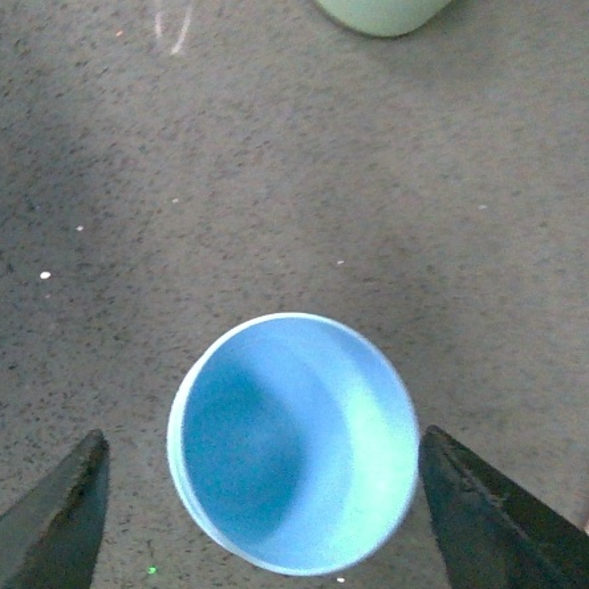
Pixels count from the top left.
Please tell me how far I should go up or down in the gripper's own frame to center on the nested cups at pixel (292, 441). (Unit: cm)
9 down
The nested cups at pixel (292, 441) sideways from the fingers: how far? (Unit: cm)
2 right
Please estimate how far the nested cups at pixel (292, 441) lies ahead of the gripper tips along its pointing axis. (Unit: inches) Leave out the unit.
4
